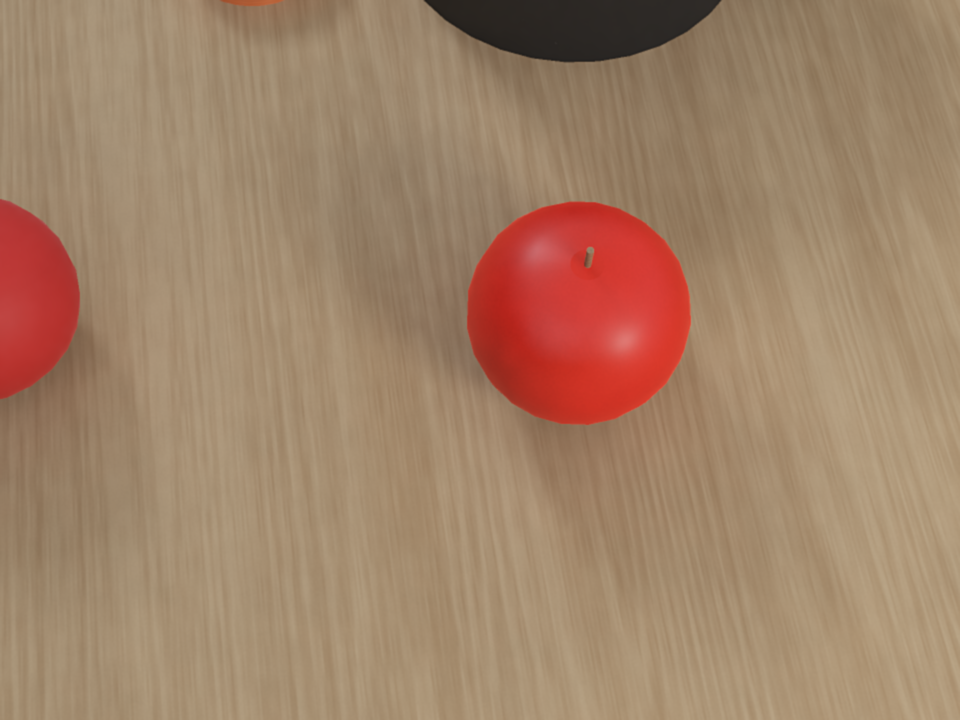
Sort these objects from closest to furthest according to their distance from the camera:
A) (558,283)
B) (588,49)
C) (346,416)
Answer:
(558,283), (346,416), (588,49)

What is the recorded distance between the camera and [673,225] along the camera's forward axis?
53.2 cm

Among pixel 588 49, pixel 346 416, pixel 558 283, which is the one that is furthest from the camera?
pixel 588 49

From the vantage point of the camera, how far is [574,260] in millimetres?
440

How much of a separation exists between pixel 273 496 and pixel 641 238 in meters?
0.165

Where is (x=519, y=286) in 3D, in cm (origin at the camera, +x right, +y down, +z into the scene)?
(1.3, -2.5, 44.2)

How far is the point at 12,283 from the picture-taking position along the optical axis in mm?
447

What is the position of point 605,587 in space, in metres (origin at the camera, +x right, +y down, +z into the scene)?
(0.045, 0.082, 0.471)

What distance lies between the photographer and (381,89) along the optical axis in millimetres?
557

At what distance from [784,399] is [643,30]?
0.169 metres

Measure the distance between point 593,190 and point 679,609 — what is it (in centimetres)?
17.6

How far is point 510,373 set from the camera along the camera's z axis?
17.75 inches

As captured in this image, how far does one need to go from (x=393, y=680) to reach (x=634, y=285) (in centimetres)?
16.1

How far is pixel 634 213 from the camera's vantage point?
534mm

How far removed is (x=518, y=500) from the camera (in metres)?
0.484

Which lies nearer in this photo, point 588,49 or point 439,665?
point 439,665

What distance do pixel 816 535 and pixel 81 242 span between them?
309mm

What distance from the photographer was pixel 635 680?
45.8 cm

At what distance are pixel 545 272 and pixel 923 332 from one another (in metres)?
0.171

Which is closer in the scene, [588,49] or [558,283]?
[558,283]

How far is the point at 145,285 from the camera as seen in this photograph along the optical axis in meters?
0.517

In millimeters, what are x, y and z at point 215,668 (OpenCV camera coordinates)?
(-93, 108, 457)
